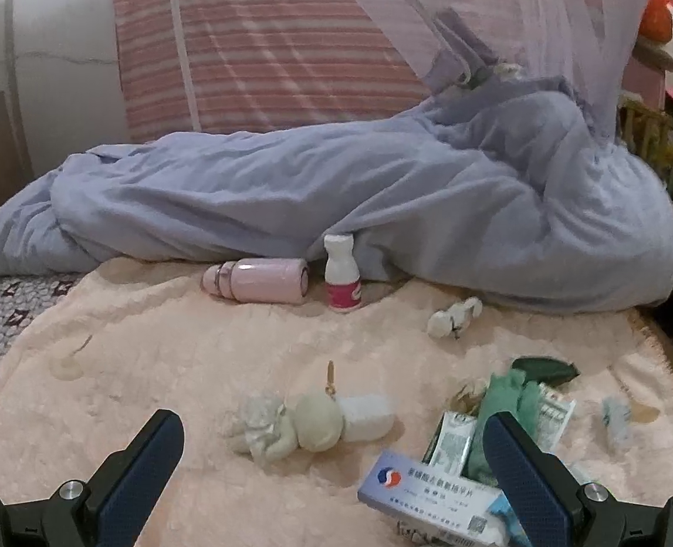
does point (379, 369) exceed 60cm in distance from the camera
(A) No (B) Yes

(A)

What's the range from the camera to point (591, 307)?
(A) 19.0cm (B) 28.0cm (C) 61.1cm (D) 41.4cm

(D)

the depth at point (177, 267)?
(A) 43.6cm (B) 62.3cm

(B)

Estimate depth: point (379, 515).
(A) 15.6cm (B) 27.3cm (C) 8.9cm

(B)

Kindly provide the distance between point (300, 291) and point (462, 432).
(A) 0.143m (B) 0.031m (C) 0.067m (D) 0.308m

(D)

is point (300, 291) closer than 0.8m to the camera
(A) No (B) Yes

(B)

